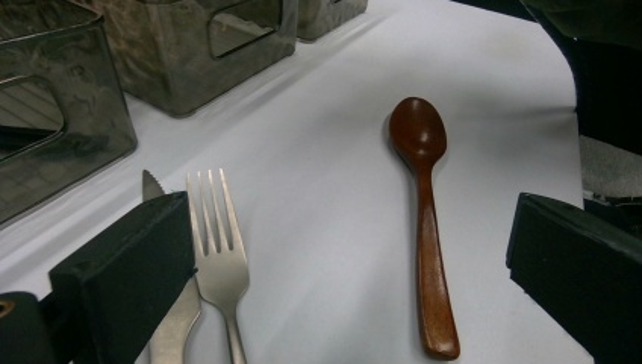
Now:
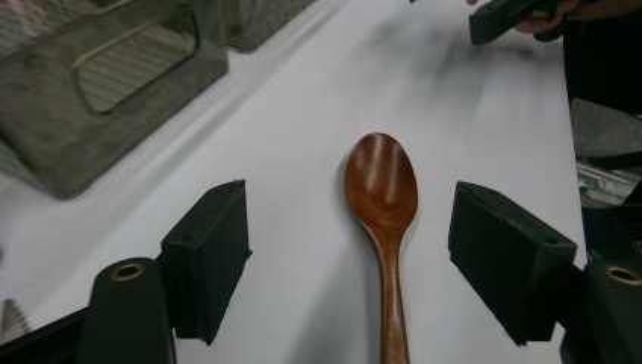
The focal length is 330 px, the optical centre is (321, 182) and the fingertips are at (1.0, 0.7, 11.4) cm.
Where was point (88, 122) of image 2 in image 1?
[207, 61]
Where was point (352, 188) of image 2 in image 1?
[395, 131]
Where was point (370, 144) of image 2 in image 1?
[408, 105]
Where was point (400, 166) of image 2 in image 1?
[432, 118]
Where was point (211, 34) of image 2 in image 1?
[289, 19]
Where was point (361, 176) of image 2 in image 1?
[402, 123]
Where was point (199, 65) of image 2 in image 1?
[276, 41]
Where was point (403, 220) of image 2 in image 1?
[435, 152]
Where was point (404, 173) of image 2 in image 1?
[435, 124]
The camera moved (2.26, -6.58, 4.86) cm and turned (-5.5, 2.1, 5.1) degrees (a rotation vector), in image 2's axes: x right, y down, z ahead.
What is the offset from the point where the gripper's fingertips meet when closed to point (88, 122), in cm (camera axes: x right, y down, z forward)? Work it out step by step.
In image 1: (207, 61)
Lens distortion: small
With the camera's turn undone = (207, 61) rotated by (5.5, -2.1, -5.1) degrees = (176, 34)
Parallax in x = 176 - 88 = 88 px
Pixels from centre = 176 - 321 = -145 px
Depth = (focal length × move right - pixels from centre × move ahead) / parallax = (330 × 2.26 - (-145) × 4.86) / 88 = (745.8 - (-704.7)) / 88 = 1450.5 / 88 = 16.5 cm
Right of the camera ≈ -11.8 cm
Down from the camera ≈ -3.0 cm
Offset = (right, down, depth) - fingertips = (-11.8, -3.0, 16.5) - (1.0, 0.7, 11.4) = (-12.8, -3.7, 5.1) cm
Between the fingers? no
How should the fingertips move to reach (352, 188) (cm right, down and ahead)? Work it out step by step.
In image 1: (395, 131)
Lens distortion: small
With the camera's turn undone = (395, 131) rotated by (5.5, -2.1, -5.1) degrees = (377, 93)
Parallax in y = 93 - 188 = -95 px
Pixels from centre = 93 - 182 = -89 px
Depth = (focal length × move down - pixels from centre × move ahead) / parallax = (330 × (-6.58) - (-89) × 4.86) / (-95) = (-2171.4 - (-432.54)) / (-95) = -1738.86 / (-95) = 18.3 cm
Right of the camera = (x - centre x) × depth / focal length = (352 - 321) × 18.3 / 330 = 1.7 cm
Down from the camera = (y - centre y) × depth / focal length = (188 - 182) × 18.3 / 330 = 0.3 cm
Offset = (right, down, depth) - fingertips = (1.7, 0.3, 18.3) - (1.0, 0.7, 11.4) = (0.7, -0.4, 6.9) cm
Between the fingers? no
